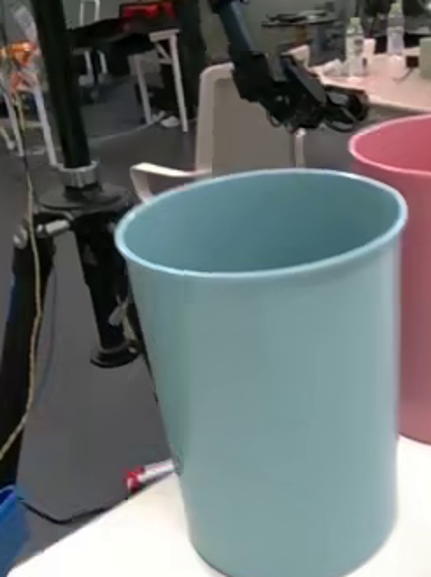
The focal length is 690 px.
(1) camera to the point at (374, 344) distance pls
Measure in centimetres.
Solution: About 36.0 cm.
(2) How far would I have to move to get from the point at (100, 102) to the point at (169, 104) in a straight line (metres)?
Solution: About 0.920 m.
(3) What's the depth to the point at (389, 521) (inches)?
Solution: About 17.4 in.
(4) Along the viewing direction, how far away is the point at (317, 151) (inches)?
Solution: About 174.6 in.
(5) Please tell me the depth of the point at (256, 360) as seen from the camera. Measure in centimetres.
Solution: About 34.4 cm.
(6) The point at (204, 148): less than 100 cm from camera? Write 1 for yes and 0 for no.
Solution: 0
